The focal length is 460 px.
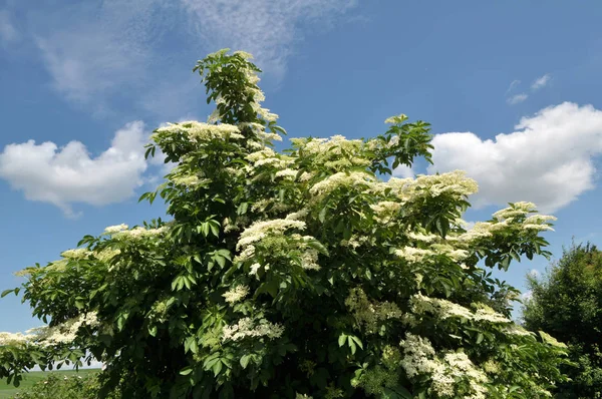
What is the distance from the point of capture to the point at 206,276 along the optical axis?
4.18m

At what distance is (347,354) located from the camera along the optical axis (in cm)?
341

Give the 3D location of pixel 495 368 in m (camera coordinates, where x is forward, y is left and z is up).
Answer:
(3.97, -1.68, -1.46)

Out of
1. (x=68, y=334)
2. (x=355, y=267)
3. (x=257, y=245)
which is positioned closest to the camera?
(x=257, y=245)

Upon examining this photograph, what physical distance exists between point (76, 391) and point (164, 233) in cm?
478

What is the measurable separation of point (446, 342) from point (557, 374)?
1468 mm

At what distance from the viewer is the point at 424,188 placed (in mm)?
3334

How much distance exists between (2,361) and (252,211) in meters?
2.66

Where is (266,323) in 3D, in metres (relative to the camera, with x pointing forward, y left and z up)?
(3.42, 0.26, -0.92)

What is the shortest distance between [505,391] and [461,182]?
1870mm

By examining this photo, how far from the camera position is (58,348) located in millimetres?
4363

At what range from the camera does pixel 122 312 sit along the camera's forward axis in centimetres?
384

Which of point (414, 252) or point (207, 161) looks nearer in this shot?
point (414, 252)

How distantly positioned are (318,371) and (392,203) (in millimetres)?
1450

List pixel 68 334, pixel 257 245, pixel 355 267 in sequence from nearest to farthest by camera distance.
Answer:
pixel 257 245
pixel 355 267
pixel 68 334

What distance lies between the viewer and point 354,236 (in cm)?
359

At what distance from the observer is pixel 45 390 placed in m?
7.91

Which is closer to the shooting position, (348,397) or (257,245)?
(257,245)

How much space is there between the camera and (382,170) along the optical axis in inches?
189

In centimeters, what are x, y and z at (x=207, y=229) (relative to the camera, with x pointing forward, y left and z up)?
(380, 78, -25)

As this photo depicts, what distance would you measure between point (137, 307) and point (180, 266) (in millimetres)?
501

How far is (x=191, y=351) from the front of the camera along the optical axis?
3.92 meters

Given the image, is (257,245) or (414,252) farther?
(414,252)
